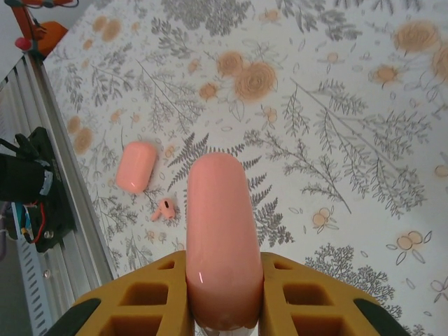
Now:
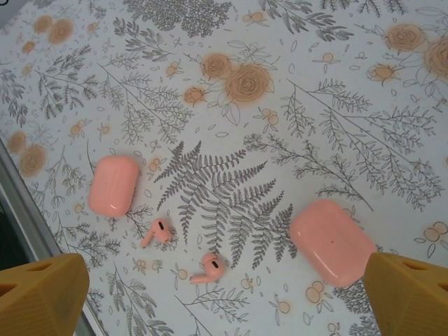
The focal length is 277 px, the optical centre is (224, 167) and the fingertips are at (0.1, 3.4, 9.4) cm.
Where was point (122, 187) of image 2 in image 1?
[141, 168]
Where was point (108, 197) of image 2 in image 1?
[130, 175]
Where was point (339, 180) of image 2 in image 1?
[323, 180]
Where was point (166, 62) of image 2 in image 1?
[189, 59]
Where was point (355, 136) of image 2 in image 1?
[346, 139]
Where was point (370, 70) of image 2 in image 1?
[373, 71]
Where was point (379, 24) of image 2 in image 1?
[390, 22]
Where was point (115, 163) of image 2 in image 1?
[138, 148]
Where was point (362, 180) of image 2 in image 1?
[346, 183]
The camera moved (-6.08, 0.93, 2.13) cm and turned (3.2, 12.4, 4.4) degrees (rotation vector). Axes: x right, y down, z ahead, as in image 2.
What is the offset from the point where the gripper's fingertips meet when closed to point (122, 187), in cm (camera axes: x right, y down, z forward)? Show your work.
In image 1: (141, 168)
Lens distortion: small
Without the rotation = (141, 168) rotated by (-3.2, -12.4, -4.4) degrees = (71, 194)
Shift in x = 71 - 122 = -51 px
Pixels from centre = 71 - 224 = -153 px
Depth = (focal length × move right - pixels from centre × move ahead) / shift = (277 × (-6.08) - (-153) × 2.13) / (-51) = (-1684.16 - (-325.89)) / (-51) = -1358.27 / (-51) = 26.6 cm
Right of the camera = (x - centre x) × depth / focal length = (122 - 224) × 26.6 / 277 = -9.8 cm
Down from the camera = (y - centre y) × depth / focal length = (187 - 167) × 26.6 / 277 = 1.9 cm
Offset = (right, down, depth) - fingertips = (-9.8, 1.9, 26.6) - (0.1, 3.4, 9.4) = (-9.9, -1.5, 17.2) cm
Between the fingers? no
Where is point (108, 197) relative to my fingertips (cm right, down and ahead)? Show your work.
In image 1: (130, 175)
Lens distortion: small
Without the rotation = (130, 175) rotated by (-3.2, -12.4, -4.4) degrees = (58, 203)
Shift in x = 58 - 108 = -50 px
Pixels from centre = 58 - 224 = -166 px
Depth = (focal length × move right - pixels from centre × move ahead) / shift = (277 × (-6.08) - (-166) × 2.13) / (-50) = (-1684.16 - (-353.58)) / (-50) = -1330.58 / (-50) = 26.6 cm
Right of the camera ≈ -11.3 cm
Down from the camera ≈ 2.9 cm
Offset = (right, down, depth) - fingertips = (-11.3, 2.9, 26.6) - (0.1, 3.4, 9.4) = (-11.4, -0.5, 17.2) cm
Between the fingers? no
